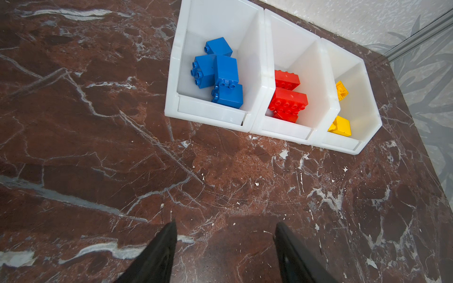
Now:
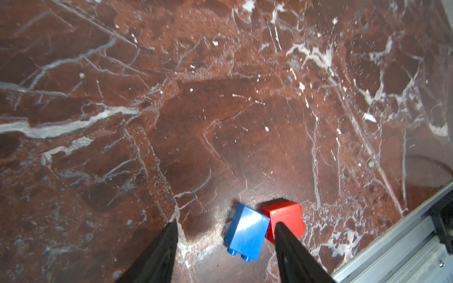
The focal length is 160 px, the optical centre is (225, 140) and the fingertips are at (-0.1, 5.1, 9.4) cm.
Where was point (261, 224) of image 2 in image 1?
out of view
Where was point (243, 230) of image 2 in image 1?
out of view
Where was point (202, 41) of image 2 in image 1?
[247, 182]
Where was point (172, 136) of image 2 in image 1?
[213, 266]
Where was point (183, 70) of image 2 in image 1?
[231, 206]
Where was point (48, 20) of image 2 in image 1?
[152, 160]
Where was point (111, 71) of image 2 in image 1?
[182, 203]
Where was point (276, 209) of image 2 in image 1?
out of view
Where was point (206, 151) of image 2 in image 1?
out of view
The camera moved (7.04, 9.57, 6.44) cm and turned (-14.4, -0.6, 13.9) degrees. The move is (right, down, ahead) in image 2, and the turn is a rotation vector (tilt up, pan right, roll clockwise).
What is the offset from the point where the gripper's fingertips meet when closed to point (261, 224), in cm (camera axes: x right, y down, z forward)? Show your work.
Match in image 1: out of view, so can't triangulate
Depth ≈ 15.9 cm
Right of the camera ≈ 3.6 cm
Down from the camera ≈ 7.9 cm
Offset = (right, down, depth) − fingertips = (3.6, 7.9, 15.9) − (-0.1, 5.1, 9.4) = (3.7, 2.8, 6.5) cm
Is that point where the fingertips would close? no
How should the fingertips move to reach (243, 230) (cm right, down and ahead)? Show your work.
Match in image 1: out of view, so can't triangulate
Depth ≈ 15.3 cm
Right of the camera ≈ 1.7 cm
Down from the camera ≈ 8.1 cm
Offset = (right, down, depth) − fingertips = (1.7, 8.1, 15.3) − (-0.1, 5.1, 9.4) = (1.8, 3.0, 5.9) cm
Is that point where the fingertips would close? no
